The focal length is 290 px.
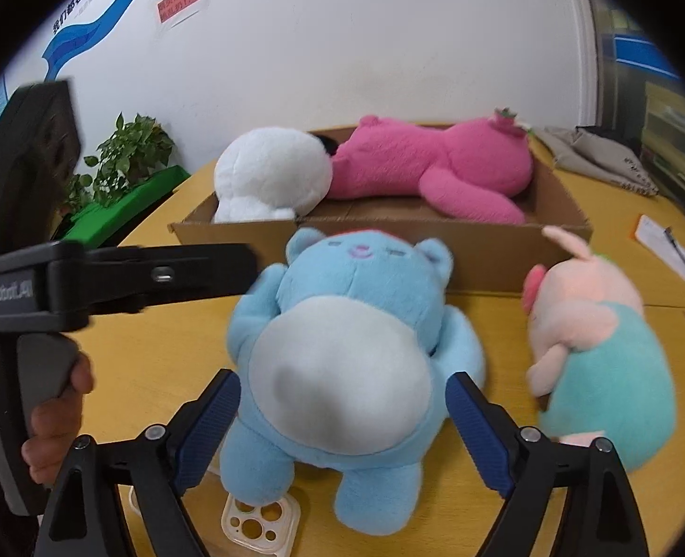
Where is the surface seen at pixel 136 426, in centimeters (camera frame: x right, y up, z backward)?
(-21.0, -14.8, -20.9)

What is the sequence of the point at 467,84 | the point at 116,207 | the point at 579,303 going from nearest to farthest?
the point at 579,303, the point at 467,84, the point at 116,207

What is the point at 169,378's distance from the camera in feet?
0.825

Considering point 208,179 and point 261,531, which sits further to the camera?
point 208,179

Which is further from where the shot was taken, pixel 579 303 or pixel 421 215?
pixel 421 215

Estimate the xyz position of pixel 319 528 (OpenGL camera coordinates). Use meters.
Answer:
(-0.014, -0.154, -0.129)

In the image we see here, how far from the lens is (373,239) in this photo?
0.176 metres

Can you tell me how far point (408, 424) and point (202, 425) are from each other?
3.53 inches

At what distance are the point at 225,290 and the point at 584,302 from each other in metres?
0.180

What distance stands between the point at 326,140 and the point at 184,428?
1.120ft

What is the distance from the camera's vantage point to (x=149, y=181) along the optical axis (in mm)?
979

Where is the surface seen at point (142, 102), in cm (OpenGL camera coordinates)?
(-84.0, 75.7, -83.2)

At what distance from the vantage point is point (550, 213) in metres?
0.258

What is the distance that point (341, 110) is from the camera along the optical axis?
2.619ft

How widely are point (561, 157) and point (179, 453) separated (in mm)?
686

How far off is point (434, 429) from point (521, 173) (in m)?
0.305

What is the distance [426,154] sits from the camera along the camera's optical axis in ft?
1.036

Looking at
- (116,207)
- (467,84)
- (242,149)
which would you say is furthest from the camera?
(116,207)

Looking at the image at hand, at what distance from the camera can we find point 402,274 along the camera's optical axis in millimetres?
160

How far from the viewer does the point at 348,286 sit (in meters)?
0.151

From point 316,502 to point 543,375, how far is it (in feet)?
0.516

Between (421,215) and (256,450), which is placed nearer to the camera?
(256,450)

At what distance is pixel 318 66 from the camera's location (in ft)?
2.308
